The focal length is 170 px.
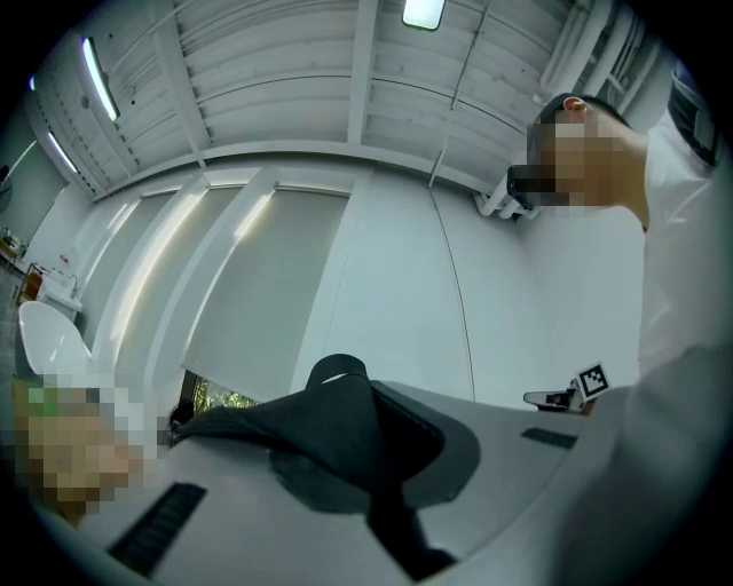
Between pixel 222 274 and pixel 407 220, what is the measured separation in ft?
4.306

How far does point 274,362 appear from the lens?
0.811 metres

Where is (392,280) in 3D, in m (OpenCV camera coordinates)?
(0.138, -0.072, 0.883)

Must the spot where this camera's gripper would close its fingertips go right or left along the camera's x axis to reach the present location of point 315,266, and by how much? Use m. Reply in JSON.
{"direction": "left", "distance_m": 0.329}

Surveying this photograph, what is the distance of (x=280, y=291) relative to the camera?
3.220 ft

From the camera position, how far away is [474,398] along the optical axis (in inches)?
26.11

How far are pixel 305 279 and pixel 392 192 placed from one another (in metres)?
0.923

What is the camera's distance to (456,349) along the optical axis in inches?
29.92

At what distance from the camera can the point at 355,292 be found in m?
0.838

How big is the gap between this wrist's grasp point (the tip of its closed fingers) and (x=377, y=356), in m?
0.652

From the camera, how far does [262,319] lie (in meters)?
0.897

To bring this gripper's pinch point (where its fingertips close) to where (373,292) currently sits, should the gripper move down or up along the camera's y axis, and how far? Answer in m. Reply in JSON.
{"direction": "up", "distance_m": 0.065}

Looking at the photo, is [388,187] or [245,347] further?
[388,187]

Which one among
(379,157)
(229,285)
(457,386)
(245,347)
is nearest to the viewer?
(457,386)

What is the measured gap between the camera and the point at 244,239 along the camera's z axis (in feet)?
3.666

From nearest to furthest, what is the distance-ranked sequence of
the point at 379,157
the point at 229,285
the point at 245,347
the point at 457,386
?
1. the point at 457,386
2. the point at 245,347
3. the point at 229,285
4. the point at 379,157

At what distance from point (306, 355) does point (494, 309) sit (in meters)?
1.031

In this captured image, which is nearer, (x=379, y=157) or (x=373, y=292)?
(x=373, y=292)

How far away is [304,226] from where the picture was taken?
3.986ft

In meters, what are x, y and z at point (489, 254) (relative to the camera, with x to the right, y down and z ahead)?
(0.880, -0.286, 1.056)

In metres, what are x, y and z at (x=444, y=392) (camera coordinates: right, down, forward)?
(0.356, 0.436, 0.675)

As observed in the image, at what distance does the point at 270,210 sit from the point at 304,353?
4.109 feet

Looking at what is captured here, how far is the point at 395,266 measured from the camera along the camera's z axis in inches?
36.29

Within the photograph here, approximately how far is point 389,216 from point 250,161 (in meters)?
1.557

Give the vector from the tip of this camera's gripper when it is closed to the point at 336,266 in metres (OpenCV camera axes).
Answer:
(-0.158, -0.201, 0.759)

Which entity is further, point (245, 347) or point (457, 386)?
point (245, 347)

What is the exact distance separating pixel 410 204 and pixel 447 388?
1.199 m
